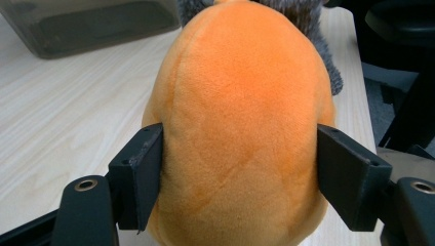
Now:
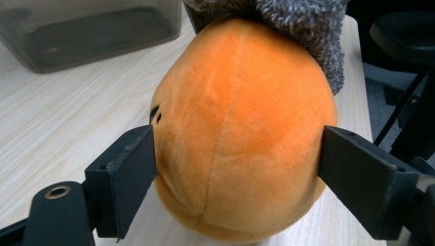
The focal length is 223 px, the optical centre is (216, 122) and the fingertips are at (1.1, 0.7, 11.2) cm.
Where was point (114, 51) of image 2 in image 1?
[118, 39]
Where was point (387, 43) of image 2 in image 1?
[381, 27]
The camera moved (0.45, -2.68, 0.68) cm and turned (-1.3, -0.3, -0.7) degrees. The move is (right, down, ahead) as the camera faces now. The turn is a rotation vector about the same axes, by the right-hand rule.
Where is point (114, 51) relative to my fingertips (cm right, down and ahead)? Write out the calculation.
In image 1: (118, 39)
Lens distortion: small
Without the rotation = (118, 39) rotated by (1.3, 0.3, 0.7) degrees = (120, 32)
Disparity in y = 32 − 51 = -19 px
Pixels from centre = 32 − 122 = -90 px
Depth = (focal length × move down − pixels from centre × move ahead) ÷ disparity = (223 × (-2.68) − (-90) × 0.68) ÷ (-19) = (-597.64 − (-61.2)) ÷ (-19) = -536.44 ÷ (-19) = 28.2 cm
Right of the camera ≈ -13.1 cm
Down from the camera ≈ -9.1 cm
From the fingertips = (right, down, depth) − fingertips = (-13.1, -9.1, 28.2) − (1.1, 0.7, 11.2) = (-14.2, -9.8, 17.0) cm
Between the fingers? no
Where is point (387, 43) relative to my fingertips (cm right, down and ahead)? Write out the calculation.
In image 1: (381, 27)
Lens distortion: small
Without the rotation = (381, 27) rotated by (1.3, 0.3, 0.7) degrees = (386, 23)
Disparity in y = 23 − 43 = -20 px
Pixels from centre = 23 − 122 = -99 px
Depth = (focal length × move down − pixels from centre × move ahead) ÷ disparity = (223 × (-2.68) − (-99) × 0.68) ÷ (-20) = (-597.64 − (-67.32)) ÷ (-20) = -530.32 ÷ (-20) = 26.5 cm
Right of the camera ≈ 20.5 cm
Down from the camera ≈ -9.6 cm
From the fingertips = (right, down, depth) − fingertips = (20.5, -9.6, 26.5) − (1.1, 0.7, 11.2) = (19.4, -10.3, 15.3) cm
Between the fingers? no
